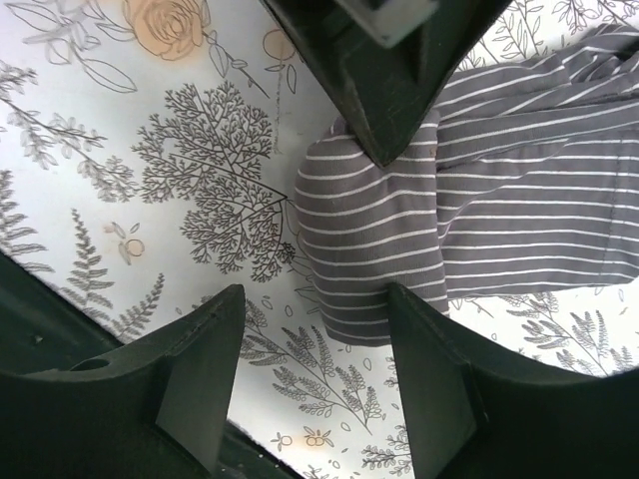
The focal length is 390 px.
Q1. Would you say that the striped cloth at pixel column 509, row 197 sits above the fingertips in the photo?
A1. yes

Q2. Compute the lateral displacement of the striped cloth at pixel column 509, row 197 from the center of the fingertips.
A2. right 7.9 cm

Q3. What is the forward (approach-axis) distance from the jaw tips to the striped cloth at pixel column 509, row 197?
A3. roughly 3.6 cm

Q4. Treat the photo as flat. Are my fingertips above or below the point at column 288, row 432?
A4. above

